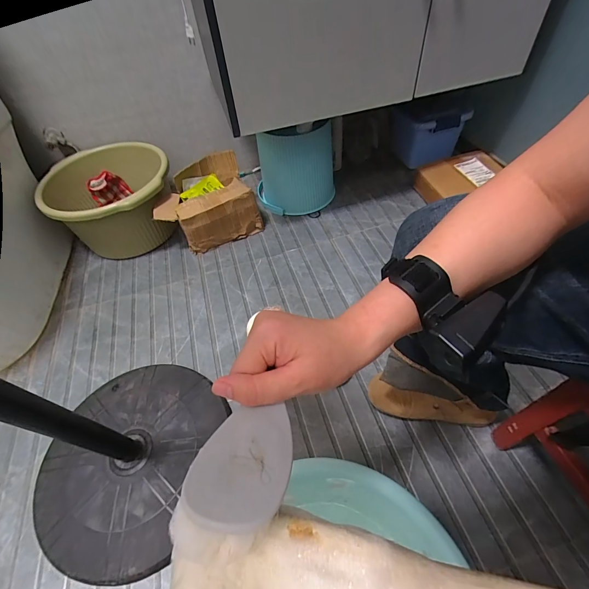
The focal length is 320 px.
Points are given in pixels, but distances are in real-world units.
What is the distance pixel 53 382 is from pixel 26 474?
0.631 ft

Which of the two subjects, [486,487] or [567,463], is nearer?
[567,463]

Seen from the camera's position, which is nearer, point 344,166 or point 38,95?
point 38,95

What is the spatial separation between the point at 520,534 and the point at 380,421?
26.9 cm

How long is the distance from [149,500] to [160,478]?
0.036 m

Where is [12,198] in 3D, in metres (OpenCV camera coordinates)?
(-0.788, -0.269, 0.898)

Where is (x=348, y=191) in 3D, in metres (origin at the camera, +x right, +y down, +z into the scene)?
(0.189, -0.355, 1.111)

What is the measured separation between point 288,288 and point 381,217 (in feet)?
1.326

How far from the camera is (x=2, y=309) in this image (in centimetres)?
79.9

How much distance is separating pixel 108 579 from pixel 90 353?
18.79 inches

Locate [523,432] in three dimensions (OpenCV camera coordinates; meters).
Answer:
(0.382, 0.231, 0.536)

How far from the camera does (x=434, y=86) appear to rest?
30.50 inches

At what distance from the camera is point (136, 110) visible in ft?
3.294

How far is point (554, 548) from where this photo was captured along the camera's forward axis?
0.508 meters

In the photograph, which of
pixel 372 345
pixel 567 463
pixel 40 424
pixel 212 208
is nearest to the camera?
pixel 372 345

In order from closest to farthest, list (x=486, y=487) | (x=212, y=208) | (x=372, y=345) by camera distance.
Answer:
(x=372, y=345) → (x=486, y=487) → (x=212, y=208)

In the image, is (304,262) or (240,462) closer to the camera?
(240,462)

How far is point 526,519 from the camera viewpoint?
0.537m

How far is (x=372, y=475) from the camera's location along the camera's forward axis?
48.0 cm

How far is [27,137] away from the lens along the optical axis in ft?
3.029

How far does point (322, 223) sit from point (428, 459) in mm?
724

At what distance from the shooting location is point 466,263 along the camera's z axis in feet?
0.841

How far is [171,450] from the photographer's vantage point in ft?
2.014
